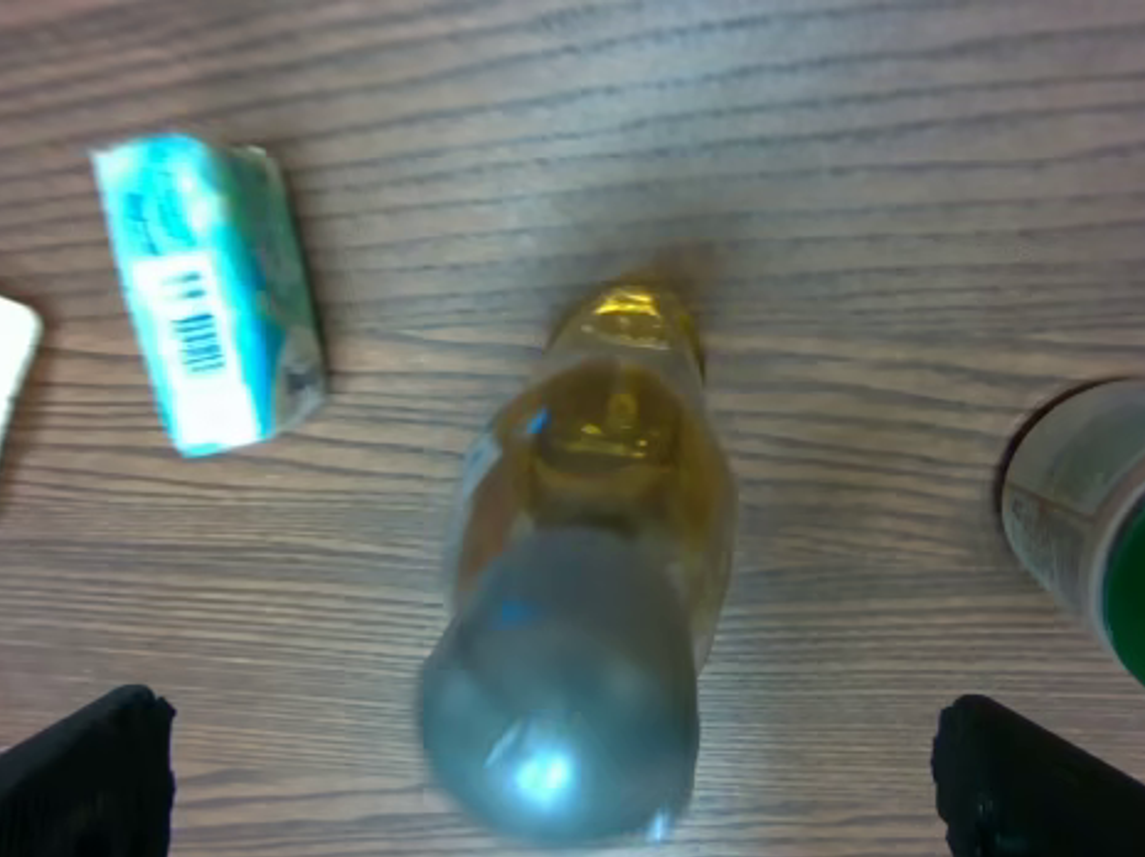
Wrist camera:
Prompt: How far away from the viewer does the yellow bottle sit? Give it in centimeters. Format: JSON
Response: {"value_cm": 9.9}

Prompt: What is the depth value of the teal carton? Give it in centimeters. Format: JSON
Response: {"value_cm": 18.9}

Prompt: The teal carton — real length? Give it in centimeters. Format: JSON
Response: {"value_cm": 7.4}

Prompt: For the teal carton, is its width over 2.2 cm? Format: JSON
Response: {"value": true}

